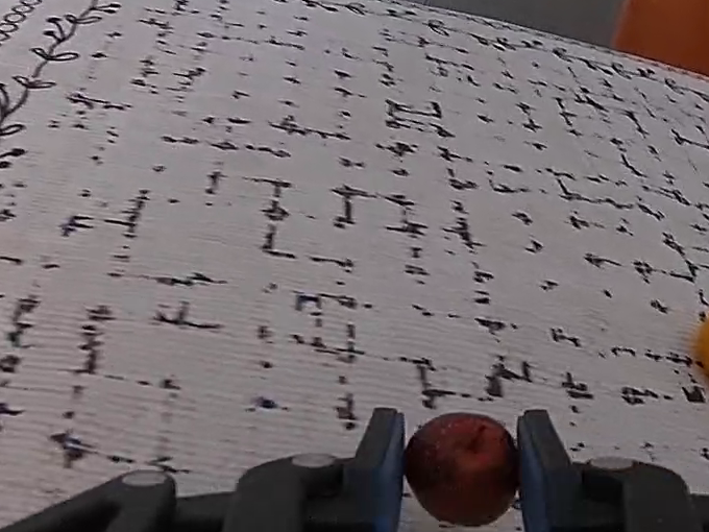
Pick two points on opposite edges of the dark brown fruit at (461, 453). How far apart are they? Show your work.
Real span ≈ 2.0 cm
Edge pixels: (461, 413), (461, 526)
Span in pixels = 526 - 413 = 113 px
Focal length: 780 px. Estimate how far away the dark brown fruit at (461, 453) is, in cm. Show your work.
Depth = focal length · real span / span in pixels = 780 · 2.0 / 113 = 13.8 cm
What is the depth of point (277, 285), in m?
0.220
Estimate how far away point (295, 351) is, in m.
0.203
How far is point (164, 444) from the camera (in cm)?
16.8
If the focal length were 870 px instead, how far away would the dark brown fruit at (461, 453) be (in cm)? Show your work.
Depth = focal length · real span / span in pixels = 870 · 2.0 / 113 = 15.4 cm
